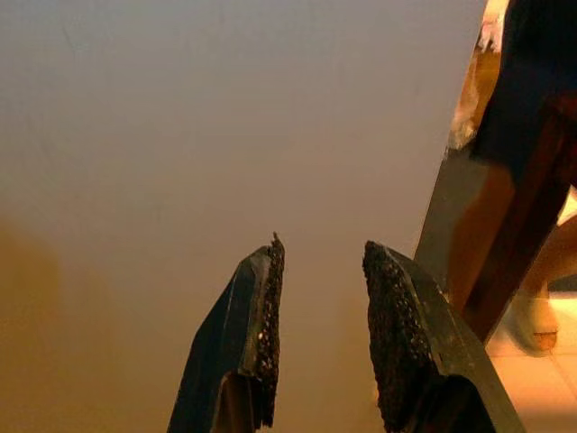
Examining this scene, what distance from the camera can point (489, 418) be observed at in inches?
2.38

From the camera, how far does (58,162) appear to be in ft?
0.752

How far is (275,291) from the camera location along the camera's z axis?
9.1 cm

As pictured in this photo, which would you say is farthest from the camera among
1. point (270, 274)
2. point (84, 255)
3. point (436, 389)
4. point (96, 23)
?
point (84, 255)

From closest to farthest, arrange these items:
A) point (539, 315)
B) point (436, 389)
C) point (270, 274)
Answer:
point (436, 389) < point (270, 274) < point (539, 315)

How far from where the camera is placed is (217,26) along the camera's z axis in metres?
0.189

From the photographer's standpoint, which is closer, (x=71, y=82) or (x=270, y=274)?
(x=270, y=274)

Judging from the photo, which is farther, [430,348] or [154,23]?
[154,23]

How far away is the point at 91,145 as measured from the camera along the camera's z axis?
0.733ft

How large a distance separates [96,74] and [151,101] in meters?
0.030

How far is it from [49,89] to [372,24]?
18.0 cm

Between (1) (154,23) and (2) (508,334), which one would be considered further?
(2) (508,334)

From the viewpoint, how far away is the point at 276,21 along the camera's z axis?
188mm

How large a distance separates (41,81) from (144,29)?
6.7cm

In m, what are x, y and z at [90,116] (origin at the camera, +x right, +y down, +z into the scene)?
(-0.116, -0.056, 0.213)

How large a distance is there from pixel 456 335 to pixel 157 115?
0.649 feet

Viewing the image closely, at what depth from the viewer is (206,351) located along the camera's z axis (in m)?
0.074

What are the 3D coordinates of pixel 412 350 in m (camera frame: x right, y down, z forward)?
(0.025, 0.028, 0.072)

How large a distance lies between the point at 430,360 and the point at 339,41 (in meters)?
0.173

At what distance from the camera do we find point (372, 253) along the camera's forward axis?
0.108m

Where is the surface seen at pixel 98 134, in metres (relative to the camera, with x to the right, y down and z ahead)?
(-0.115, -0.047, 0.220)

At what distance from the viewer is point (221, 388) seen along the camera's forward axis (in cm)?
6.6

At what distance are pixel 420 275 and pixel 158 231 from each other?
0.708ft
